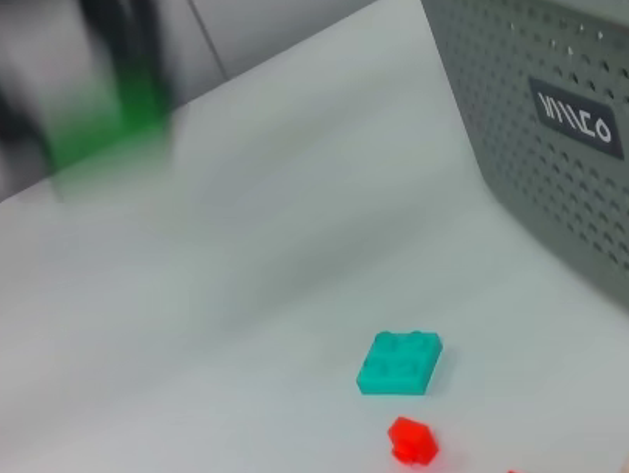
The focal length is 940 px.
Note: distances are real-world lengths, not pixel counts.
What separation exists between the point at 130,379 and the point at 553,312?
0.229 metres

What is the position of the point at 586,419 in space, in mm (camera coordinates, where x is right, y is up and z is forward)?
(108, -73, 367)

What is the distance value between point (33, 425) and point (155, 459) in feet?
0.316

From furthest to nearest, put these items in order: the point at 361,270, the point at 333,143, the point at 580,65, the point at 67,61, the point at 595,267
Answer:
the point at 67,61 → the point at 333,143 → the point at 361,270 → the point at 595,267 → the point at 580,65

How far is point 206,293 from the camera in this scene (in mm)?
547

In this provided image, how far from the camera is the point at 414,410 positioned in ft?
1.335

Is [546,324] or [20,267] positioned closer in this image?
[546,324]

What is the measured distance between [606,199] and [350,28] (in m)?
0.458

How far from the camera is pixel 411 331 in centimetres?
45.0

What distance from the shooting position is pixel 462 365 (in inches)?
16.45

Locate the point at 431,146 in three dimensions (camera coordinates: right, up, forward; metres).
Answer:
(0.072, 0.055, 0.579)

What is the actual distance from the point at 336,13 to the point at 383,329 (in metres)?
0.453

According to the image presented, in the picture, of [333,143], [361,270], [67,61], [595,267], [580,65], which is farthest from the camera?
[67,61]

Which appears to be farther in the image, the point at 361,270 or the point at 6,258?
the point at 6,258

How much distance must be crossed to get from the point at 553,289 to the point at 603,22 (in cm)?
17.1

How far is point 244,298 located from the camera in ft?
1.730

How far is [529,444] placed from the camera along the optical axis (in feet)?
1.208

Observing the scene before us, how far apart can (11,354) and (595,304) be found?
13.82 inches

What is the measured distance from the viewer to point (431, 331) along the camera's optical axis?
44.4cm

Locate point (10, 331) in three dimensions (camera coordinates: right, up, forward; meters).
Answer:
(-0.192, -0.060, 0.600)

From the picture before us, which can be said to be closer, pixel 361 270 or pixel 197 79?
pixel 361 270

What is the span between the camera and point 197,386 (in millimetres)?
480

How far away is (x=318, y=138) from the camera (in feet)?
2.114
